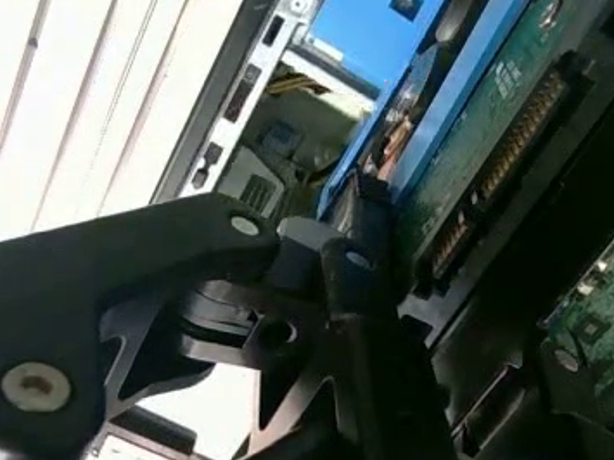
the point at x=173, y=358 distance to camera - 0.105 m
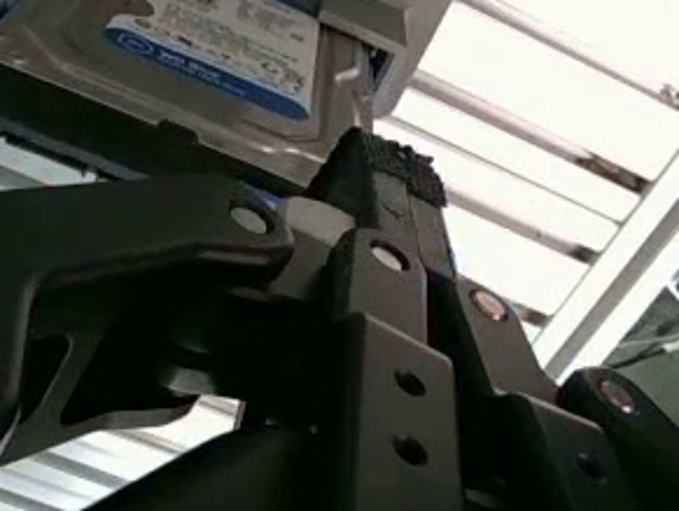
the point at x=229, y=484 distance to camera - 0.081 m
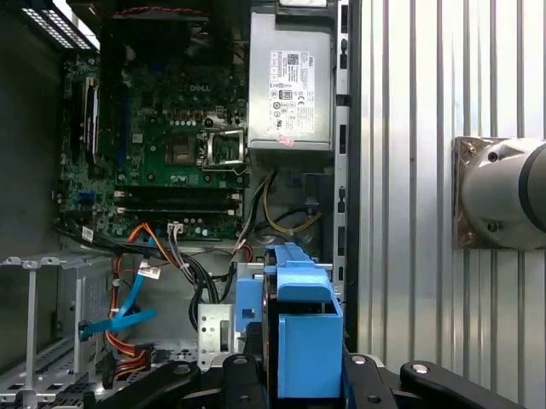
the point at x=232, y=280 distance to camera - 0.398 m
